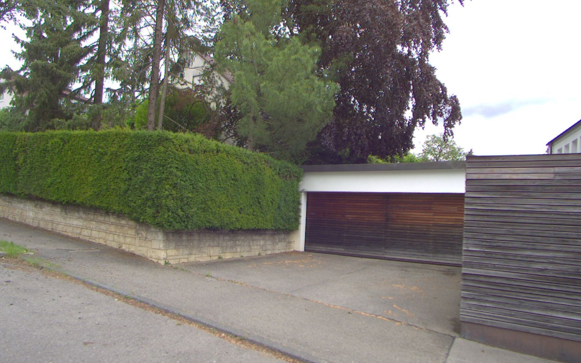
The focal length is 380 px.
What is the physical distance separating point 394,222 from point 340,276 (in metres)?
3.65

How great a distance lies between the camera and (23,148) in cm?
993

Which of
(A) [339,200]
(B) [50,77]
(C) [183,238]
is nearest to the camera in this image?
(C) [183,238]

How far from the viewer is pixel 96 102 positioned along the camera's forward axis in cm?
1389

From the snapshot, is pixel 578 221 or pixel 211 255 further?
pixel 211 255

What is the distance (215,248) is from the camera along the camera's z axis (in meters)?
8.86

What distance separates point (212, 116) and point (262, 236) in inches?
274

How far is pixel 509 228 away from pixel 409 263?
6241 mm

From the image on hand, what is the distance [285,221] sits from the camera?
36.5ft

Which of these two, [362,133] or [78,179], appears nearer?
[78,179]

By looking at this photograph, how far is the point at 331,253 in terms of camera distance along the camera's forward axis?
1190 centimetres

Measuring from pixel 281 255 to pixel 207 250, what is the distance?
2.74m

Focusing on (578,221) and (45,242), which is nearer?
(578,221)

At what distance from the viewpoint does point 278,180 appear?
1048 centimetres

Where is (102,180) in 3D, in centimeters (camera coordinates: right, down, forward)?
(-408, -2, 821)

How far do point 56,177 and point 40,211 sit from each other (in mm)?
1829

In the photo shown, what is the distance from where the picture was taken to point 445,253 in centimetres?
1015

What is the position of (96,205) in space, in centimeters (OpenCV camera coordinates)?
(-431, 52, 837)

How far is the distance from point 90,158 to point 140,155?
5.52ft

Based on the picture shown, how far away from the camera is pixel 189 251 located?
8.12 metres

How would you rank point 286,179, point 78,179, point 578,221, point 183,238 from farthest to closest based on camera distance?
point 286,179, point 78,179, point 183,238, point 578,221

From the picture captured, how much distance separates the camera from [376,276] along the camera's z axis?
820cm

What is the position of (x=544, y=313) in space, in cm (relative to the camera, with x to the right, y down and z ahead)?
(298, 149, 427)
